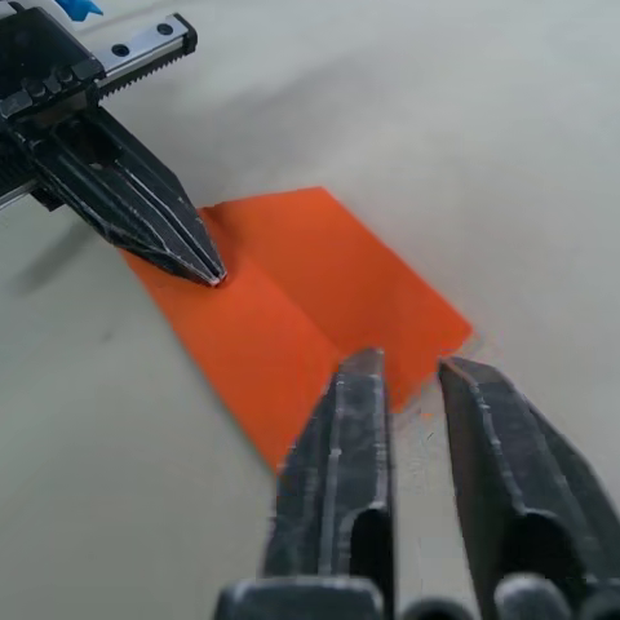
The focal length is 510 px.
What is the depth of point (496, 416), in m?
0.072
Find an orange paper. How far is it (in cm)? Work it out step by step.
Pixel: (315, 291)
Edges: (203, 372), (383, 245)
Size in the image = √((383 − 203)² + (372 − 245)²) = 220 px
Physical size ≈ 7.4 cm
Distance from the camera = focal length × physical size ÷ size in the image = 510 × 7.4 ÷ 220 = 17.2 cm
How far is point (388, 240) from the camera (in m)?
0.182
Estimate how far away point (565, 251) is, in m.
0.172
